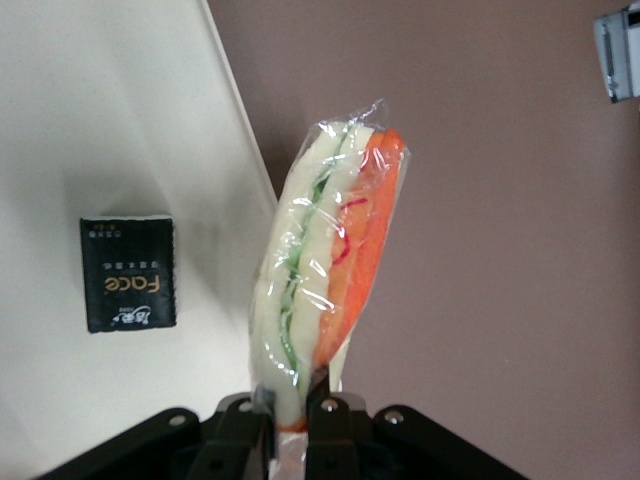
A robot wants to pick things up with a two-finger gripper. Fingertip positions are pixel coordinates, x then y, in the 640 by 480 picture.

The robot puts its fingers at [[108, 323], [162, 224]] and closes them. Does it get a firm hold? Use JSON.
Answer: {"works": false, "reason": "too_narrow"}

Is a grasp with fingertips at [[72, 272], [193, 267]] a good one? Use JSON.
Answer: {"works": true}

